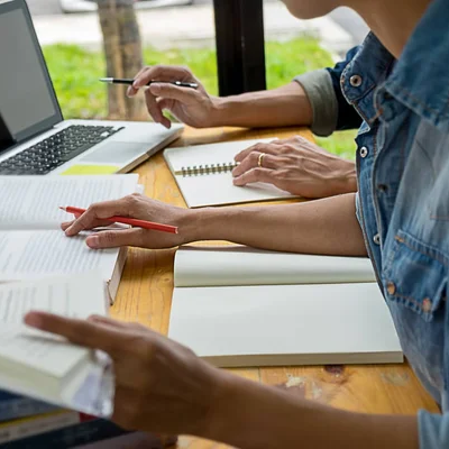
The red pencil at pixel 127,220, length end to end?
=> ~0.4 feet
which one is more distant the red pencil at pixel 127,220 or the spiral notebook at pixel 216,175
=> The spiral notebook
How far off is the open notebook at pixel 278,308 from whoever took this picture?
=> ~4.0 feet
